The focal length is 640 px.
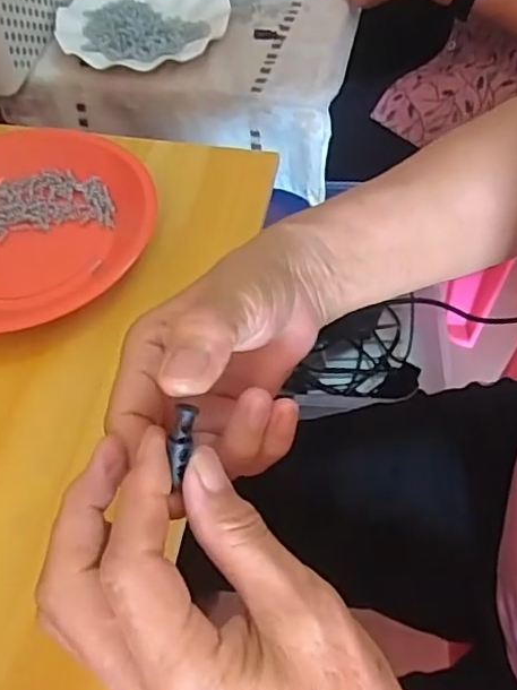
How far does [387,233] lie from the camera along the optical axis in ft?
1.092

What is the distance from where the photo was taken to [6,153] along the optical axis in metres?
0.505

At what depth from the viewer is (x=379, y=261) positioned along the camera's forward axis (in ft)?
1.098

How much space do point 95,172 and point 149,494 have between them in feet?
1.166

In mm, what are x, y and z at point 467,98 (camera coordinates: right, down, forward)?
(238, -281, 707)

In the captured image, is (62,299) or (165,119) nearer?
(62,299)

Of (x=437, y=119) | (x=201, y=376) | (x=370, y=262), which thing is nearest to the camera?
(x=201, y=376)

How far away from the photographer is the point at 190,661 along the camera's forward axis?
18.7 centimetres

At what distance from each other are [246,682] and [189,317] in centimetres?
11.7

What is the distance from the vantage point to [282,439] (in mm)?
275

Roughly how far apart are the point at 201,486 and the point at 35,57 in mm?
604

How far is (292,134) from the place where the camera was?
24.77 inches

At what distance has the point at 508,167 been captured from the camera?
356 mm

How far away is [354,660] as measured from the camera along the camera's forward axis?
0.206m

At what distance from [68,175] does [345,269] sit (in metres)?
0.281

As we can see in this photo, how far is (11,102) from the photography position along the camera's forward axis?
0.672 meters

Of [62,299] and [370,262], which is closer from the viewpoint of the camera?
[370,262]

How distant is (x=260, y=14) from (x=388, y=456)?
0.502 meters

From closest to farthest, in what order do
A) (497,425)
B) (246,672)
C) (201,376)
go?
(246,672) → (201,376) → (497,425)

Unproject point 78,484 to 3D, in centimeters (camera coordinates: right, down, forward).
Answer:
(-6.2, 4.8, 22.4)

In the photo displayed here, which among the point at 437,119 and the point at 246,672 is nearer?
the point at 246,672

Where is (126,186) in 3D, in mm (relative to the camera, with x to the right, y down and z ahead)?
(-101, -122, 482)

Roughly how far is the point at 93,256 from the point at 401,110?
1.427 feet
